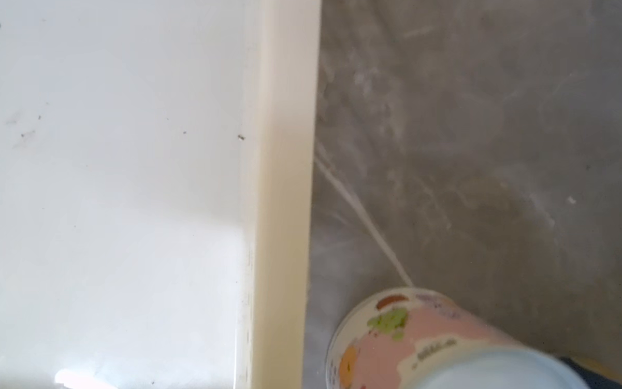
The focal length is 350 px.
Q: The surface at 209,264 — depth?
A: Approximately 5.7 in.
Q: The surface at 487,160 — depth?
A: Approximately 6.6 in.
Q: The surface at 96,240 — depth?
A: Approximately 5.3 in.
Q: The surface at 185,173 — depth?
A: Approximately 5.6 in.
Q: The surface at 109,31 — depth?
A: Approximately 5.3 in.
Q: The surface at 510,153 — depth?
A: Approximately 6.6 in.
